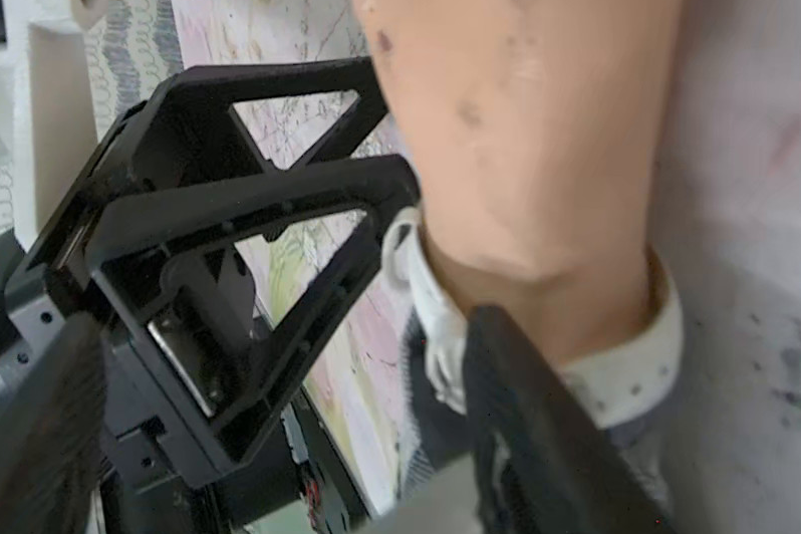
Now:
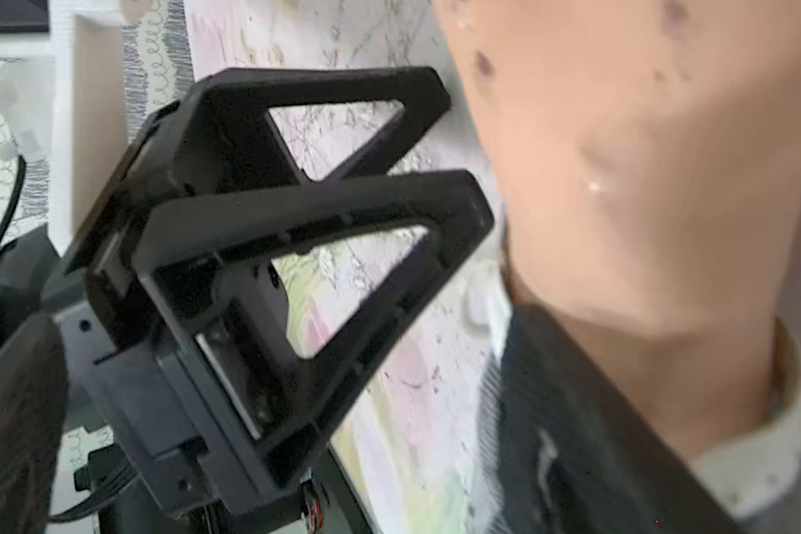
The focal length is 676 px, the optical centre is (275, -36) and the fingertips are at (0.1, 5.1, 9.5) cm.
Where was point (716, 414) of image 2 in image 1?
[594, 343]
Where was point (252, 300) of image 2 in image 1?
[202, 287]
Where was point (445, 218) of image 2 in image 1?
[380, 201]
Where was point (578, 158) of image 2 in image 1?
[458, 120]
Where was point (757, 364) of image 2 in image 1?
[631, 297]
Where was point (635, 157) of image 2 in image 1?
[499, 115]
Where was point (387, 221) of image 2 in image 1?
[326, 207]
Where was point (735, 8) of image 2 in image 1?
out of view
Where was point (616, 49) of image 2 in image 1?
[479, 20]
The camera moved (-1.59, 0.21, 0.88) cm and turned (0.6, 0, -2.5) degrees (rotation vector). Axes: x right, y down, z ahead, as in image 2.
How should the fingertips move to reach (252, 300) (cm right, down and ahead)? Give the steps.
In image 1: (202, 287)
Lens distortion: small
Without the rotation = (202, 287) rotated by (-0.6, 0, 2.5) degrees = (187, 292)
Parallax in x = 187 - 252 = -65 px
Pixels from centre = 187 - 275 = -88 px
Depth = (focal length × move right - pixels from centre × move ahead) / parallax = (676 × (-1.59) - (-88) × 0.88) / (-65) = (-1074.84 - (-77.44)) / (-65) = -997.4 / (-65) = 15.3 cm
Right of the camera ≈ -0.5 cm
Down from the camera ≈ 7.1 cm
Offset = (right, down, depth) - fingertips = (-0.5, 7.1, 15.3) - (0.1, 5.1, 9.5) = (-0.6, 2.0, 5.8) cm
Between the fingers? no
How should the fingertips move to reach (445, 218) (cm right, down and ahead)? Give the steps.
In image 1: (380, 201)
Lens distortion: small
Without the rotation = (380, 201) rotated by (-0.6, 0, 2.5) degrees = (370, 213)
Parallax in x = 370 - 445 = -75 px
Pixels from centre = 370 - 275 = 95 px
Depth = (focal length × move right - pixels from centre × move ahead) / parallax = (676 × (-1.59) - 95 × 0.88) / (-75) = (-1074.84 - 83.6) / (-75) = -1158.44 / (-75) = 15.4 cm
Right of the camera ≈ 3.8 cm
Down from the camera ≈ 5.4 cm
Offset = (right, down, depth) - fingertips = (3.8, 5.4, 15.4) - (0.1, 5.1, 9.5) = (3.7, 0.3, 5.9) cm
Between the fingers? no
